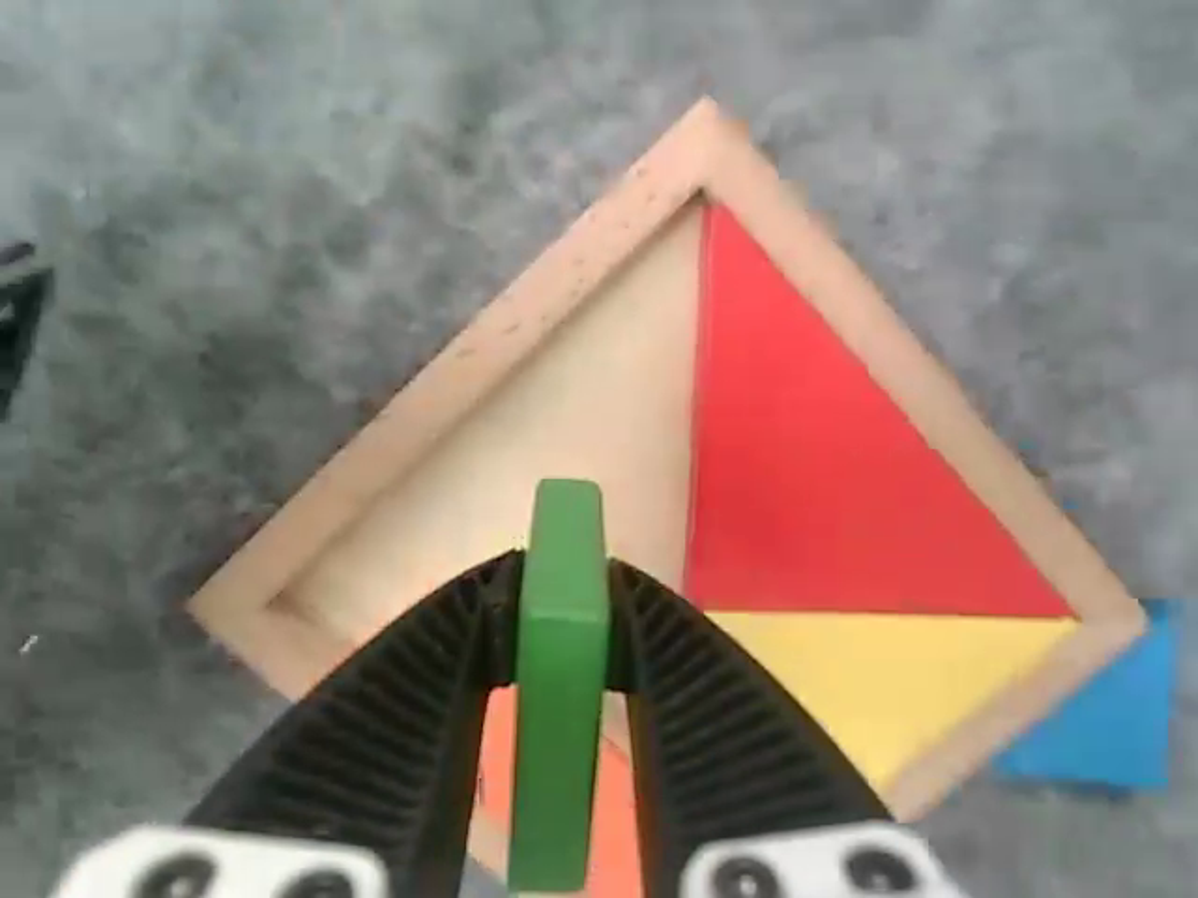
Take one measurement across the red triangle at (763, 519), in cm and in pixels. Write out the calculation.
True size ~ 4.7 cm
Endpoints: (686, 586), (896, 406)
Apparent size = sqrt((896 - 686)**2 + (586 - 406)**2) = 277 px
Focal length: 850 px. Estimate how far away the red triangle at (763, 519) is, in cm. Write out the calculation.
Distance = focal length * true size / apparent size = 850 * 4.7 / 277 = 14.4 cm
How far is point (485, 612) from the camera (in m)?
0.109
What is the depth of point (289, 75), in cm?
13.7
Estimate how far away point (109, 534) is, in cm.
15.0
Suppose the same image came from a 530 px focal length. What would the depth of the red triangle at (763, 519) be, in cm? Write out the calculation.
Distance = focal length * true size / apparent size = 530 * 4.7 / 277 = 9.0 cm
